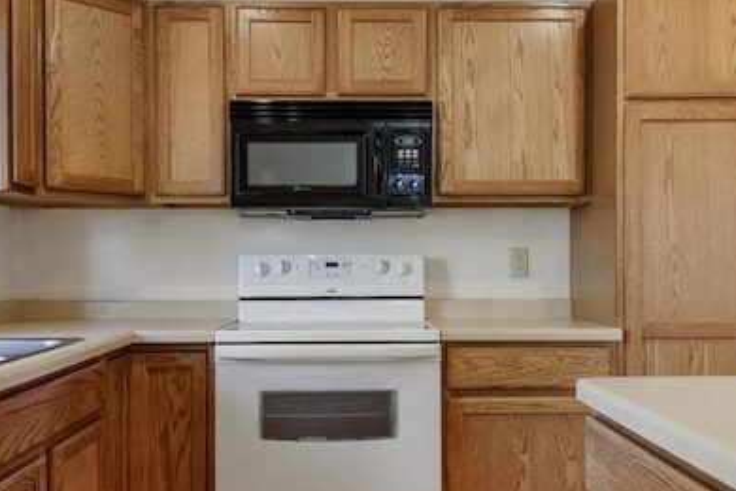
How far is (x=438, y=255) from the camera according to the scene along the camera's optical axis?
8.89ft

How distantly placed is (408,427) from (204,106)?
134cm

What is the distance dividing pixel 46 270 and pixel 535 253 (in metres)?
1.97

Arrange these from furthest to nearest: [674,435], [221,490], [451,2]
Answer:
[451,2] → [221,490] → [674,435]

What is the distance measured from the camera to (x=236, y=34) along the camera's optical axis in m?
2.44

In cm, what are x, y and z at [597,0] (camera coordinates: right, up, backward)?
(82, 87, -242)

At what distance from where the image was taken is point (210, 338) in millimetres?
2121

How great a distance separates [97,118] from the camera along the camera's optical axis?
229cm

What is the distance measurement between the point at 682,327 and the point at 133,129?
2007mm

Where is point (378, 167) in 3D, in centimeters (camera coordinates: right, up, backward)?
(4, 28, -239)

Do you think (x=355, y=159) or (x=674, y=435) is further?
(x=355, y=159)

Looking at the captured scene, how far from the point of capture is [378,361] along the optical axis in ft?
6.85

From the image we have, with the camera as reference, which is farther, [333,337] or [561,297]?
[561,297]

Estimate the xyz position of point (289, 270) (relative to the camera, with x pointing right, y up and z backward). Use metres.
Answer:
(-0.29, -0.10, -2.49)

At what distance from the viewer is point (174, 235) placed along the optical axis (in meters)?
2.70

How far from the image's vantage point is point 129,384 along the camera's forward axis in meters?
2.11

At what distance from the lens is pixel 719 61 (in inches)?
87.7

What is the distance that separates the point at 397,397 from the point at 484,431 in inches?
12.6

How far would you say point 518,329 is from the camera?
218 cm

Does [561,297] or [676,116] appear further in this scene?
[561,297]

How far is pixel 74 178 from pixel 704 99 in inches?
82.6

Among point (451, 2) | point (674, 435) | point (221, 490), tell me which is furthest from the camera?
point (451, 2)

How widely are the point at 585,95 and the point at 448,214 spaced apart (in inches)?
26.8
